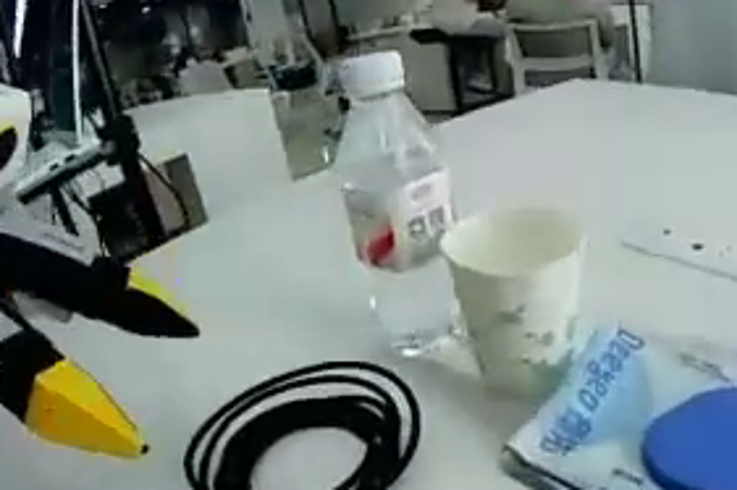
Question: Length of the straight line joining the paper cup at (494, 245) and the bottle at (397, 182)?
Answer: 6.4 centimeters

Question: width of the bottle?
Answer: 6.0 centimeters

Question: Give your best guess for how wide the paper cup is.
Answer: 5.8 centimeters

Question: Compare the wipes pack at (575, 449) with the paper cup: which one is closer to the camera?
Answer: the wipes pack

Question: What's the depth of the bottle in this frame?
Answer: 29.3 centimeters

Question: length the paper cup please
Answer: 10.2 centimeters

